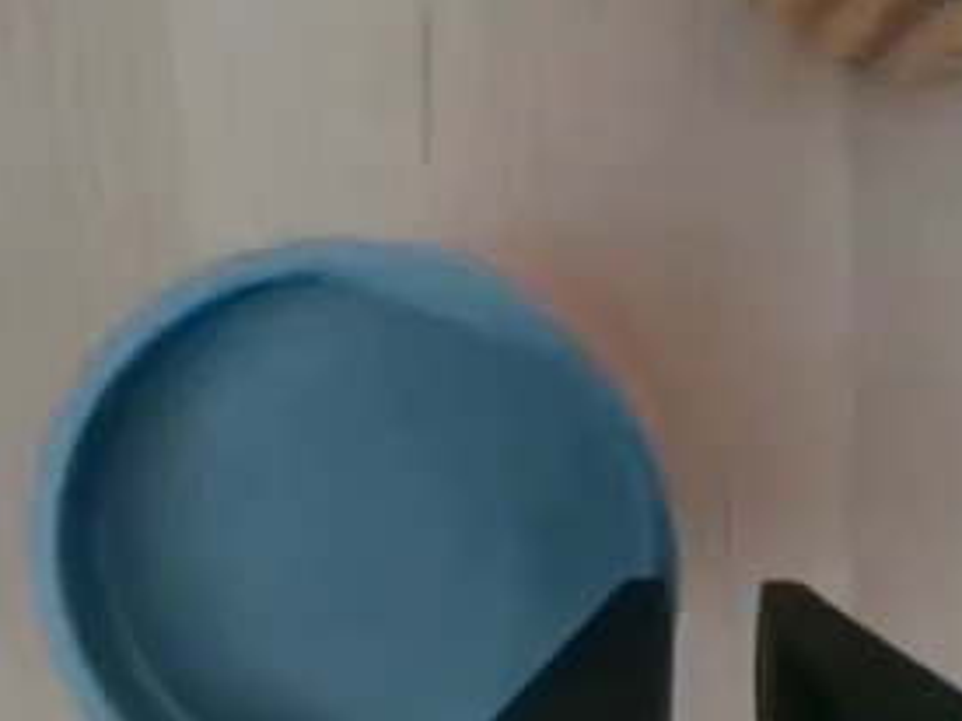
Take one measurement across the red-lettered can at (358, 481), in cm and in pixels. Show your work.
Actual size ≈ 6.3 cm
Edge pixels: (89, 719), (544, 319)
Apparent size = sqrt((544 - 89)^2 + (719 - 319)^2) = 606 px
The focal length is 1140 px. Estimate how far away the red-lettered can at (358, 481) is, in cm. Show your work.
Depth = focal length * actual size / apparent size = 1140 * 6.3 / 606 = 11.9 cm
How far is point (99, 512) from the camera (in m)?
0.122
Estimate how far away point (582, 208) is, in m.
0.157
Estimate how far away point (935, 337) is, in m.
0.156
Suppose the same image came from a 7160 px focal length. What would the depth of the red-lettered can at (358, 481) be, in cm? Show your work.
Depth = focal length * actual size / apparent size = 7160 * 6.3 / 606 = 74.4 cm
